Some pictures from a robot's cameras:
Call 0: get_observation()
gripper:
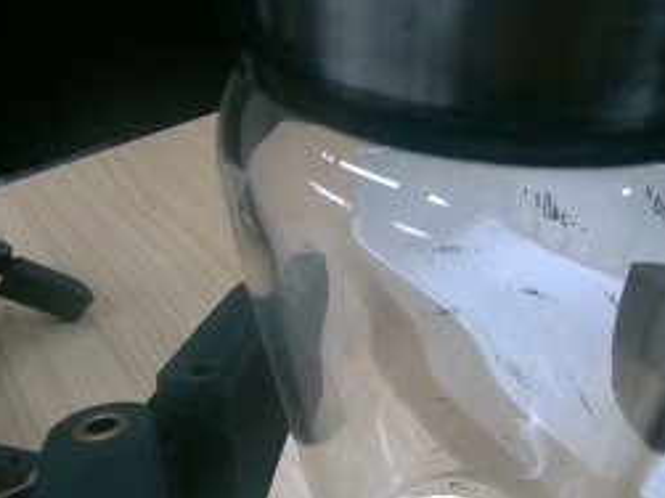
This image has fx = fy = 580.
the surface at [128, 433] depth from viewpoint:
66 millimeters
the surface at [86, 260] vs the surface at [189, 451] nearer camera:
the surface at [189, 451]
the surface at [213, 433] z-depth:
72 millimeters
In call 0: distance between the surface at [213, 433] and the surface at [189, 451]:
4 millimeters
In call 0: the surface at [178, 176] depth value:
434 millimeters
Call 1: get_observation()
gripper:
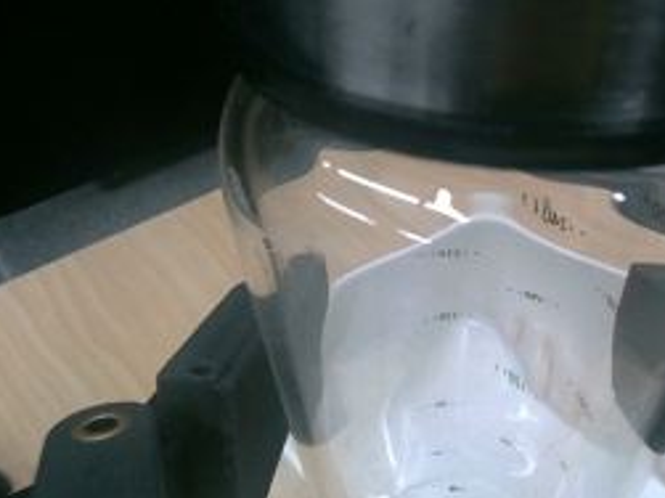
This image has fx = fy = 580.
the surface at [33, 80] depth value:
516 millimeters
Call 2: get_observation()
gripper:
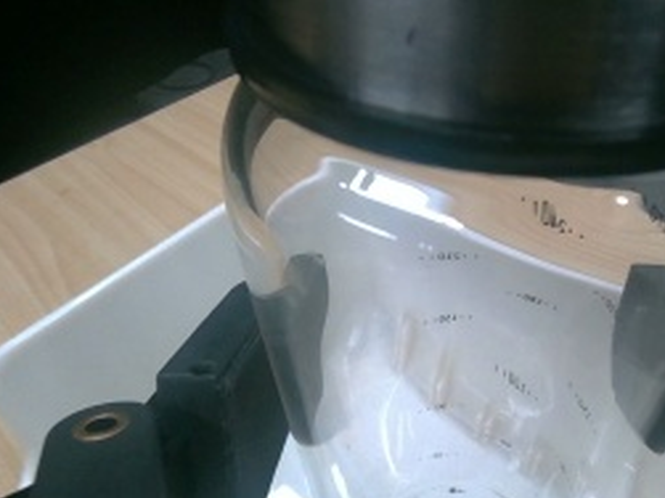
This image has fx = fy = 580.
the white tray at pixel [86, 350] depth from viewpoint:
178 millimeters
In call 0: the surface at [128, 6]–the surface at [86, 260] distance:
301 millimeters
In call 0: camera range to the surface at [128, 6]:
564 millimeters
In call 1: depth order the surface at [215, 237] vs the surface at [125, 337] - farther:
the surface at [215, 237]
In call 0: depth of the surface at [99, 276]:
359 millimeters
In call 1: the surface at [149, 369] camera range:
346 millimeters
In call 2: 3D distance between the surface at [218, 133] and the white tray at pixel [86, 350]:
257 millimeters
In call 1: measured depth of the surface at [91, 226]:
1512 millimeters
